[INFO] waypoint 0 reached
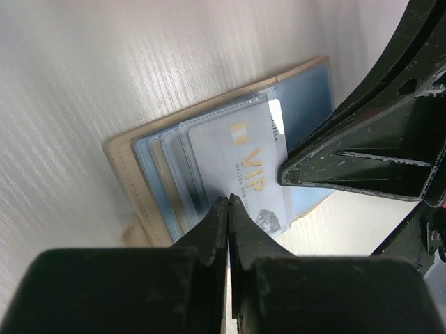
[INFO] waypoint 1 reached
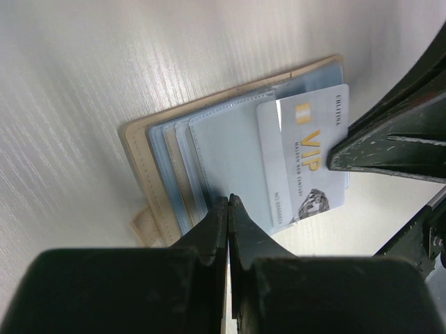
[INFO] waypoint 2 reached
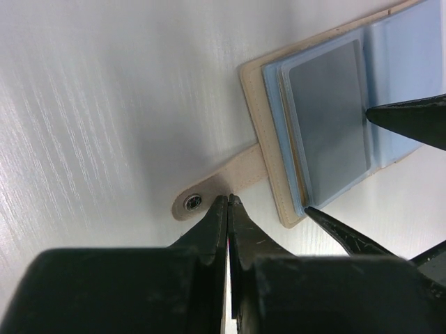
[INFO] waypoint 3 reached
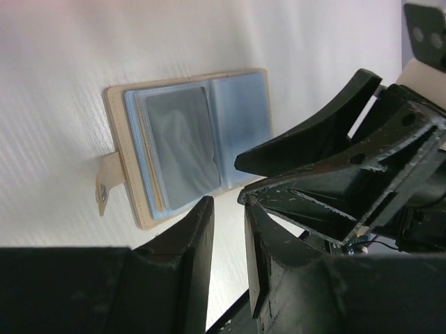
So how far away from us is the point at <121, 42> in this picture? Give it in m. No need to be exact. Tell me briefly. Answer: It's about 0.18 metres away.
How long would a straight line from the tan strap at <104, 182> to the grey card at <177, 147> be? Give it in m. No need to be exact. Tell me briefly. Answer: Roughly 0.06 metres in a straight line.
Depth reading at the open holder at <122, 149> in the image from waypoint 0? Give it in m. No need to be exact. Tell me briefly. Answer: It's roughly 0.13 metres from the lens.
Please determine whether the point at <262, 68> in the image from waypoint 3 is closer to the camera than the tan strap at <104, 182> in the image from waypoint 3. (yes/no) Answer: no
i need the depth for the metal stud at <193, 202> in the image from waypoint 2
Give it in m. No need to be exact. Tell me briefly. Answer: About 0.14 metres from the camera.
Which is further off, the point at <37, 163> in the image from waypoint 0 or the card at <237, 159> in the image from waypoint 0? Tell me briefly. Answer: It would be the card at <237, 159> in the image from waypoint 0.
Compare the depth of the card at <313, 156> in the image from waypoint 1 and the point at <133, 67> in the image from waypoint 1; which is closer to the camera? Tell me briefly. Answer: The point at <133, 67> in the image from waypoint 1 is closest.
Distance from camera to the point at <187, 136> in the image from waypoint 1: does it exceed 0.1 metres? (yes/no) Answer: yes
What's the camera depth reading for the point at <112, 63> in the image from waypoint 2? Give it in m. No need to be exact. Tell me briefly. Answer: It's roughly 0.11 metres from the lens.
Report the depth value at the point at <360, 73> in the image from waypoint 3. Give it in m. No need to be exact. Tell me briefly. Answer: Estimated at 0.20 metres.
